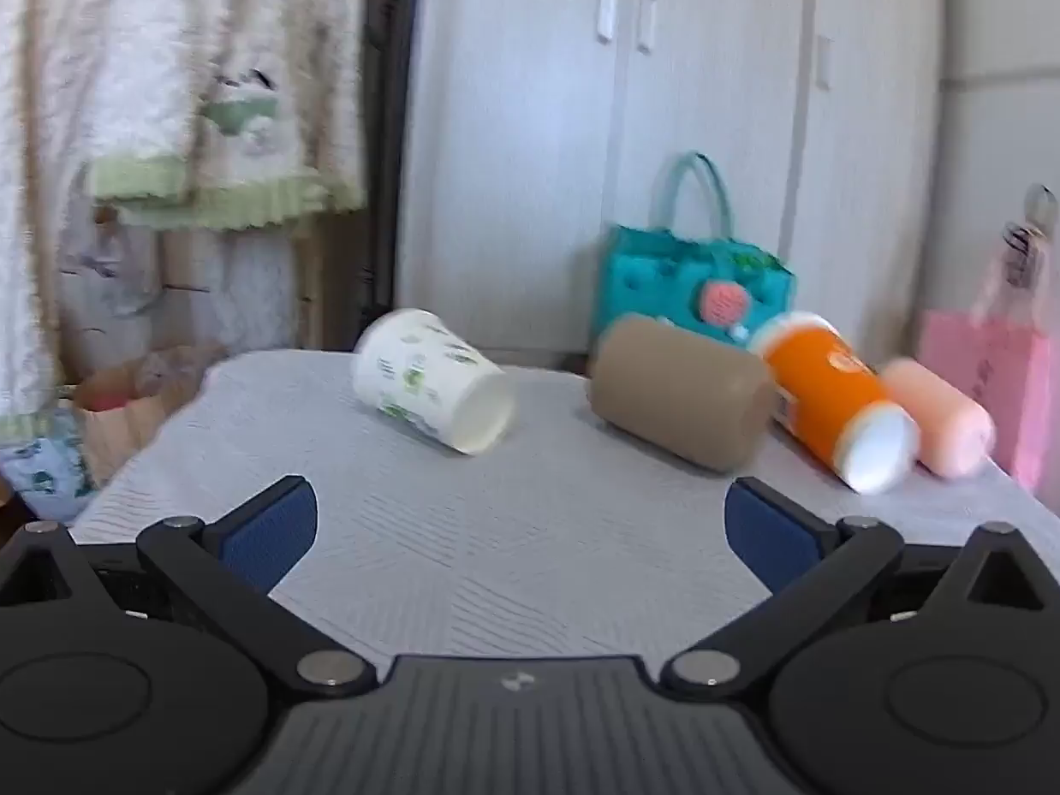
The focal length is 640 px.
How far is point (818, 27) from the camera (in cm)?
99.5
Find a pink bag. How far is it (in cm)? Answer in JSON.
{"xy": [993, 351], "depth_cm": 82.8}
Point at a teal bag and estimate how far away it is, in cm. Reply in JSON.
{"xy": [656, 274], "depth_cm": 90.8}
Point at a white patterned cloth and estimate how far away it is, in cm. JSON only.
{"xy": [565, 540], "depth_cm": 29.7}
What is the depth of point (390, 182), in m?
1.074
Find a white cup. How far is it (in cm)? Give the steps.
Location: (413, 370)
Endpoints: (360, 339), (512, 416)
Span in pixels = √((512 - 360)² + (416 - 339)²) = 170 px
Physical span ≈ 10.5 cm
Distance = focal length · physical span / span in pixels = 640 · 10.5 / 170 = 39.5 cm
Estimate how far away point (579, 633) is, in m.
0.235
